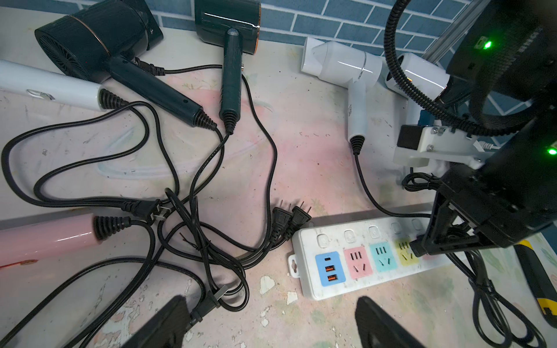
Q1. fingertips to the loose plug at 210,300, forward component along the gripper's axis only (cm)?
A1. 6.6

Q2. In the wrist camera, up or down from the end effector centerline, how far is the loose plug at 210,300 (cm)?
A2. 9.9 down

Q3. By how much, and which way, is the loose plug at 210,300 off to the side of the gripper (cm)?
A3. 6.3 left

